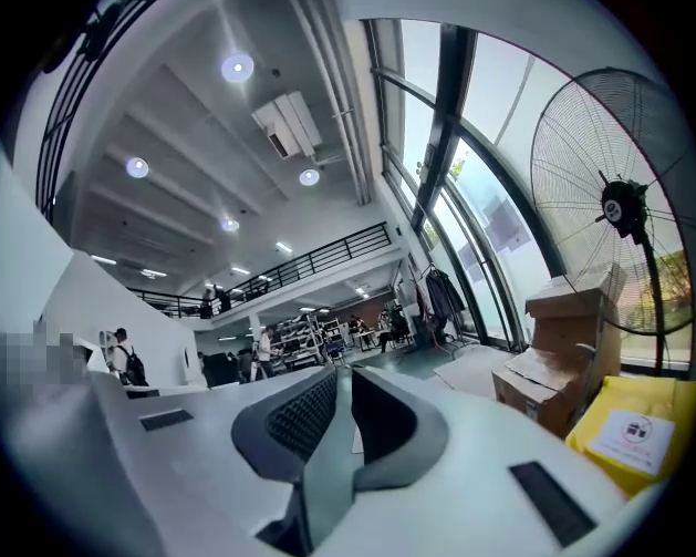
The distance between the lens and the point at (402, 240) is 4087 mm.
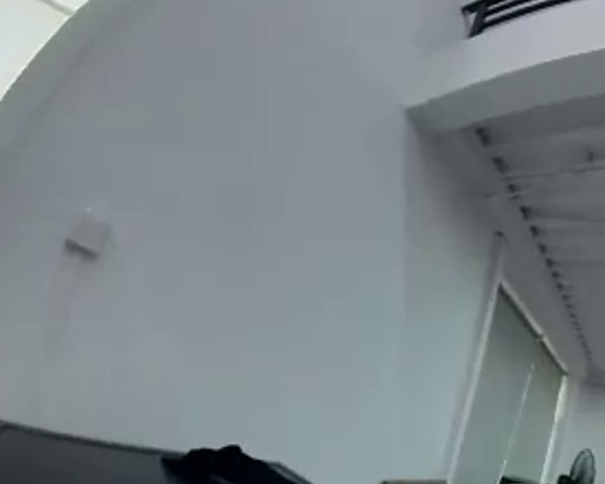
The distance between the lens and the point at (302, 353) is 1112 mm.
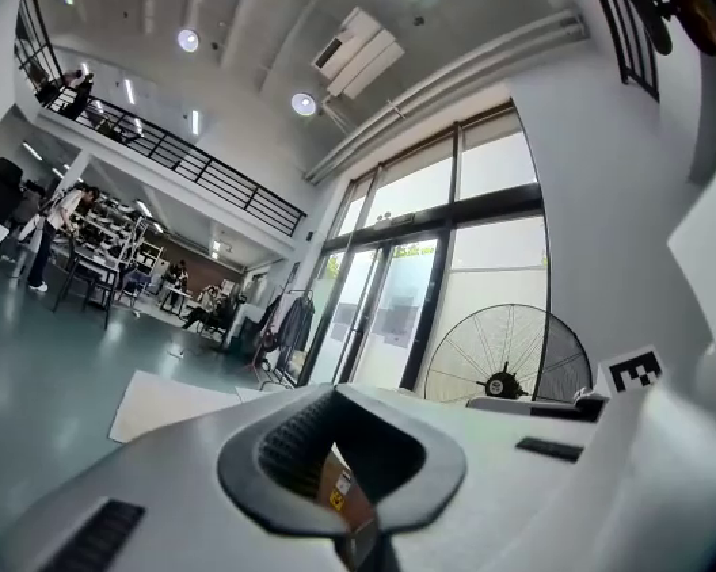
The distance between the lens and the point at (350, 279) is 3069 mm.
